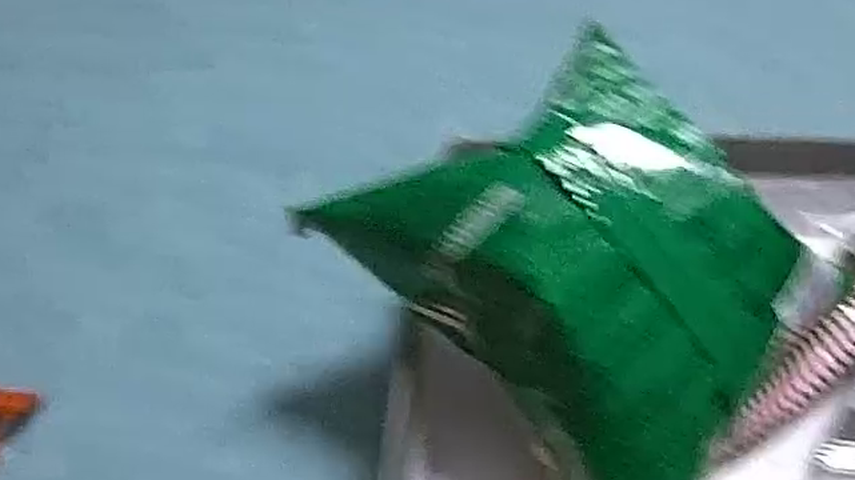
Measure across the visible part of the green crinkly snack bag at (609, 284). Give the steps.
Actual size ≈ 7.2 cm
Edge pixels: (503, 380), (736, 172)
Size in the image = sqrt((736 - 503)^2 + (380 - 172)^2) = 312 px
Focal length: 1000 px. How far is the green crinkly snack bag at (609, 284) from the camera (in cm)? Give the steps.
Distance from the camera = focal length * actual size / size in the image = 1000 * 7.2 / 312 = 23.1 cm
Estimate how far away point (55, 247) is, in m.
0.35
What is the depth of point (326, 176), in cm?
36.5
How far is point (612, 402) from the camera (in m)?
0.21
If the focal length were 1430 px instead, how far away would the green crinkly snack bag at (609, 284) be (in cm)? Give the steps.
Distance from the camera = focal length * actual size / size in the image = 1430 * 7.2 / 312 = 33.0 cm
